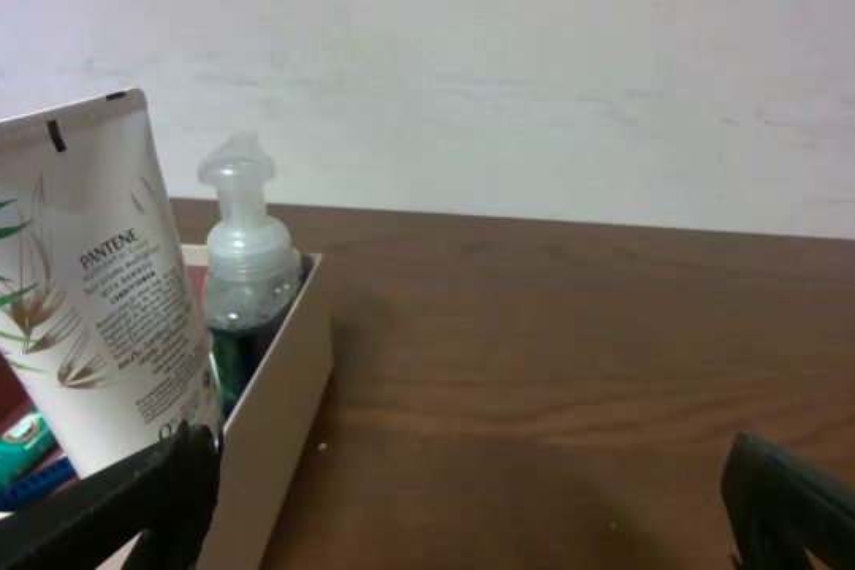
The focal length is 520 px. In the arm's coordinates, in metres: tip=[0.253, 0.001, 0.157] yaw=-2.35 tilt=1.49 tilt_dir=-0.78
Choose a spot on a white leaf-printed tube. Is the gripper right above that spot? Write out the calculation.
White leaf-printed tube: at (81, 300)
Spot straight below the gripper: below the image
Gap right in the image ≈ -0.112 m
Gap up in the image ≈ 0.061 m
Image right, in the arm's axes = (cos(yaw), sin(yaw)) = (cos(-2.35), sin(-2.35)) = (-0.703, -0.711)
Image up, in the arm's axes = (-sin(yaw), cos(yaw)) = (0.711, -0.703)
Move = gap right · image right + gap up · image up = -0.112 · (-0.703, -0.711) + 0.061 · (0.711, -0.703) = (0.122, 0.037) m
Goal = tip + move = (0.253, 0.001) + (0.122, 0.037) = (0.375, 0.038) m
Length of the move = √(0.122² + 0.037²) = 0.127 m
Lined up (within 0.02 m)? 0.127 ≥ 0.02, so no
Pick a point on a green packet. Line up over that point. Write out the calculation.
Green packet: at (24, 444)
Spot straight below the gripper: below the image
Gap right in the image ≈ -0.244 m
Gap up in the image ≈ 0.136 m
Image right, in the arm's axes = (cos(yaw), sin(yaw)) = (cos(-2.35), sin(-2.35)) = (-0.703, -0.711)
Image up, in the arm's axes = (-sin(yaw), cos(yaw)) = (0.711, -0.703)
Move = gap right · image right + gap up · image up = -0.244 · (-0.703, -0.711) + 0.136 · (0.711, -0.703) = (0.268, 0.078) m
Goal = tip + move = (0.253, 0.001) + (0.268, 0.078) = (0.521, 0.079) m
Length of the move = √(0.268² + 0.078²) = 0.279 m
Lined up before the move (within 0.02 m)? 0.279 ≥ 0.02, so no
